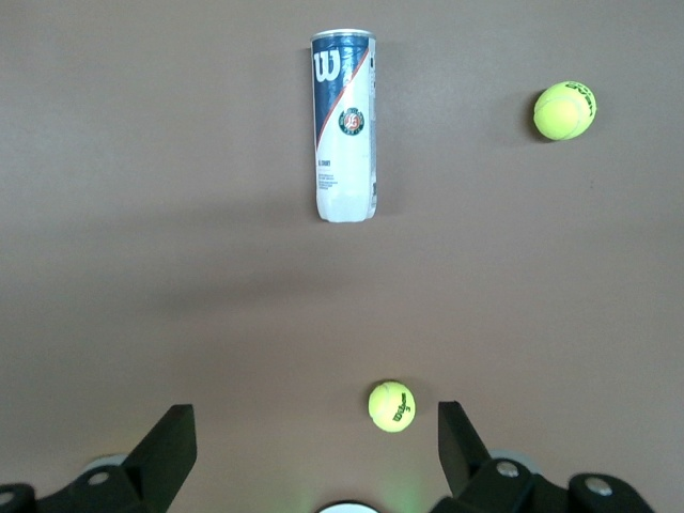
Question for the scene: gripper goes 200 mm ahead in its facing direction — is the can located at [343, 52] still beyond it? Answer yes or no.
yes
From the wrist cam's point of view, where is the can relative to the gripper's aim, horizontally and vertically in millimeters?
Go 13 mm to the right and 246 mm up.
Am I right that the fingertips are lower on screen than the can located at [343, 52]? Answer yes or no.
Yes.
